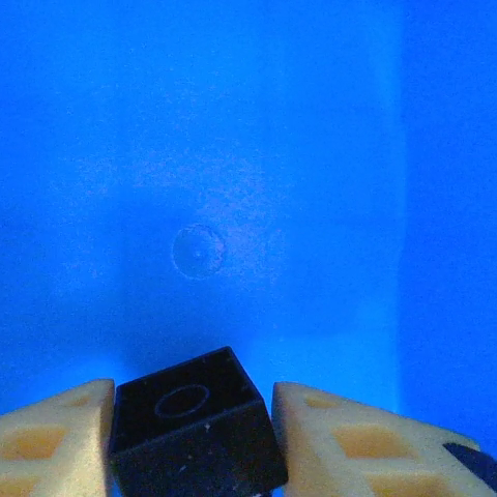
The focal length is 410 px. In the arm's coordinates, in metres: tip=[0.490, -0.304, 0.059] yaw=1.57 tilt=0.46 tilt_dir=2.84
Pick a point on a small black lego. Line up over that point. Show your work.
Small black lego: pixel (196, 440)
Where the gripper would land: (196, 403)
Error right in the image: about -0.004 m
Error up in the image: about 0.002 m
Image right, in the arm's axes = (cos(yaw), sin(yaw)) = (cos(1.57), sin(1.57)) = (0.001, 1.000)
Image up, in the arm's axes = (-sin(yaw), cos(yaw)) = (-1.000, 0.001)
Move = error right * image right + error up * image up = -0.004 * (0.001, 1.000) + 0.002 * (-1.000, 0.001) = (-0.002, -0.004) m
New position = tip + move = (0.490, -0.304) + (-0.002, -0.004) = (0.488, -0.308) m
Distance to move = sqrt((-0.002)^2 + (-0.004)^2) = 0.004 m
Lined up to begin with (within 0.02 m)? 0.004 < 0.02, so yes
